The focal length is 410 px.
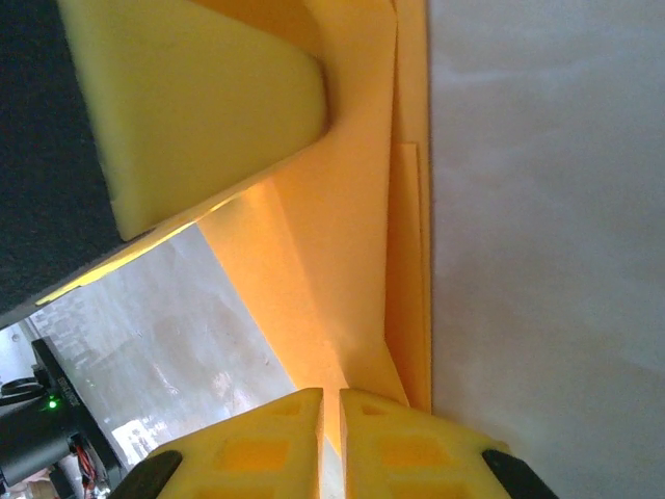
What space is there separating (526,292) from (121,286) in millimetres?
189

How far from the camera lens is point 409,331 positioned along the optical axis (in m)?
0.078

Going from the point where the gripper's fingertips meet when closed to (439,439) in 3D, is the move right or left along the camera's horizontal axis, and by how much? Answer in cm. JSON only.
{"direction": "right", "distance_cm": 1.7}

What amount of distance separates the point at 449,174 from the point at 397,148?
1.0cm

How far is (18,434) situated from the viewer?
0.351 meters

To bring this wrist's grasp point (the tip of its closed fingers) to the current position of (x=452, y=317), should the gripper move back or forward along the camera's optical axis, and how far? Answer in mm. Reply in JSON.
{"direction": "back", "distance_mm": 21}

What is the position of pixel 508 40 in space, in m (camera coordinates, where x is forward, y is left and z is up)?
(0.054, -0.023, 0.028)

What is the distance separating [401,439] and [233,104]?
0.200ft

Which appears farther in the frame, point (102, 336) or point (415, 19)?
point (102, 336)

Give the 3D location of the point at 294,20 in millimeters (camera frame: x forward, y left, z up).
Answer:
(74, 7, 43)

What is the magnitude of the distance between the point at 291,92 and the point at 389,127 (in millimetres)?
17

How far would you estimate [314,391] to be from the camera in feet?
0.282

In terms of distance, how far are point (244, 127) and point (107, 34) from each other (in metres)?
0.021

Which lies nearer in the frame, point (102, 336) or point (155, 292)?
point (155, 292)

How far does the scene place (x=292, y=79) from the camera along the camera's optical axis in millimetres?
67

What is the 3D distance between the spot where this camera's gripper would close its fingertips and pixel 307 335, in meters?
0.018

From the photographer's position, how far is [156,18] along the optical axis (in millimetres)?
53

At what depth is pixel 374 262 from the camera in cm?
7.9

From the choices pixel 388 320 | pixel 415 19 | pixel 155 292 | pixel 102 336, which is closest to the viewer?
pixel 415 19

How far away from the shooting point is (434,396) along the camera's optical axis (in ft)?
0.262

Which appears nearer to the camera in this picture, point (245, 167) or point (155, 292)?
point (245, 167)

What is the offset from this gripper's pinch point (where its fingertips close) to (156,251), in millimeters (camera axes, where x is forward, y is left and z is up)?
(61, 68, 36)

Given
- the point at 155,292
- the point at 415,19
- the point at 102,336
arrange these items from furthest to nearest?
the point at 102,336 → the point at 155,292 → the point at 415,19

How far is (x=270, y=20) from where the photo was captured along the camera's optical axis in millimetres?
77

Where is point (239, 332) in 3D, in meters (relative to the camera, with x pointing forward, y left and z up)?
(0.127, 0.029, -0.024)

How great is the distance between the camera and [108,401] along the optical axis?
293 mm
